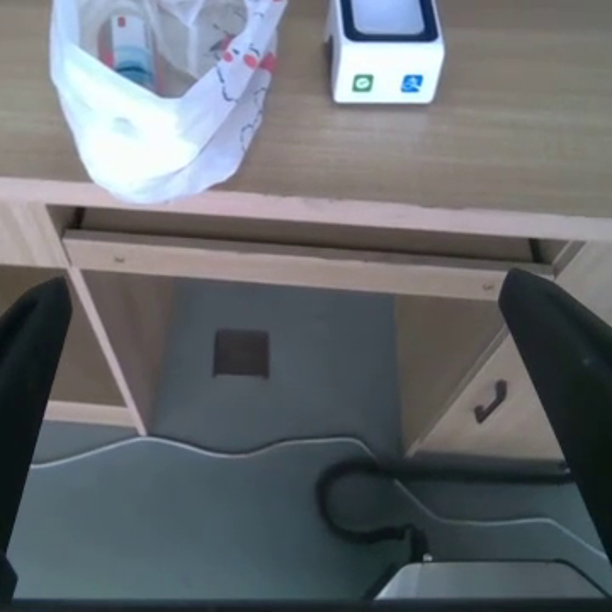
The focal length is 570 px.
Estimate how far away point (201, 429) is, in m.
1.13
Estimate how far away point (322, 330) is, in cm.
124.3
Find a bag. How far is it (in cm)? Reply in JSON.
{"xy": [160, 145], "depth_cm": 40.9}
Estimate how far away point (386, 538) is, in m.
1.01
